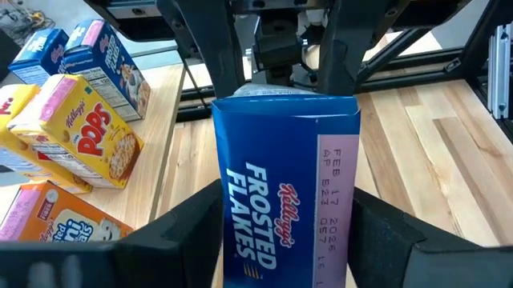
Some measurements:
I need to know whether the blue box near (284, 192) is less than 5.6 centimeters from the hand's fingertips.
yes

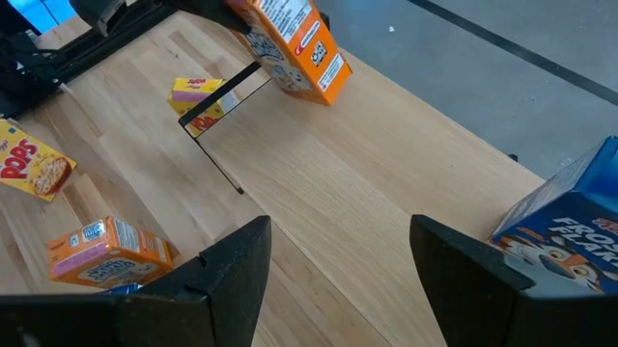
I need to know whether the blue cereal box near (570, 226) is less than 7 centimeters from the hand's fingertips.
no

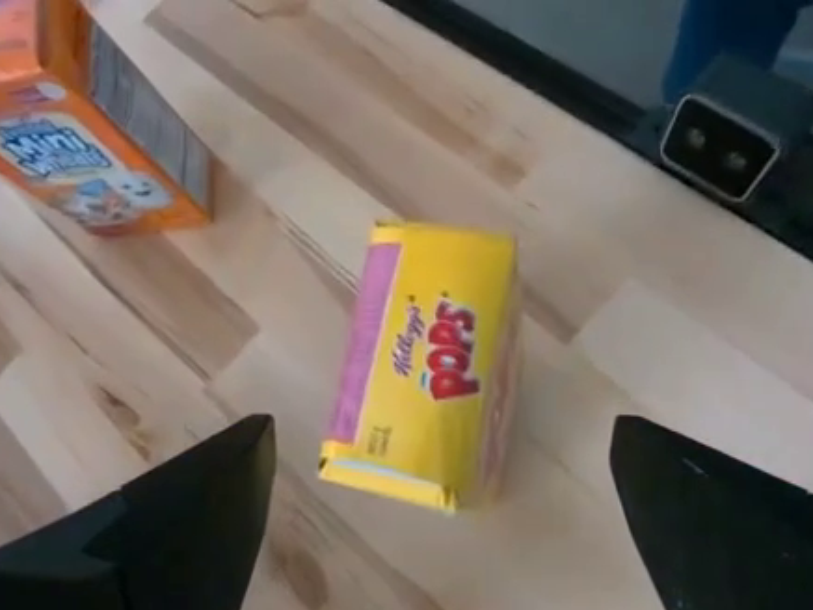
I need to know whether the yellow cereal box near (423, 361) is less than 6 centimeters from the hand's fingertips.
yes

